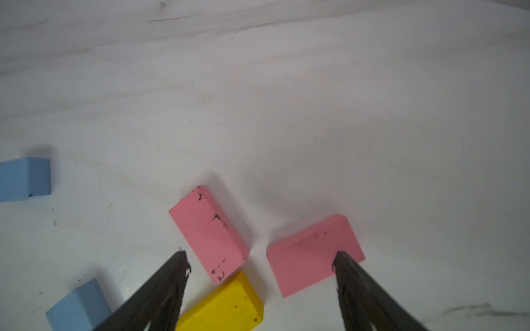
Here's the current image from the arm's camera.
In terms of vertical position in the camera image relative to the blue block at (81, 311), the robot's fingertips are further up.
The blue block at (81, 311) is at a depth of 13 cm.
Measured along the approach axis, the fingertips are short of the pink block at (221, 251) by 3 cm.
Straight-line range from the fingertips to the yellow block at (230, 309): 6 cm.
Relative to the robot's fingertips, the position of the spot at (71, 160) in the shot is higher.
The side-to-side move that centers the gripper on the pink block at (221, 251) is 3 cm left.
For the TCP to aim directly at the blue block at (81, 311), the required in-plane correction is 13 cm left and 6 cm down.
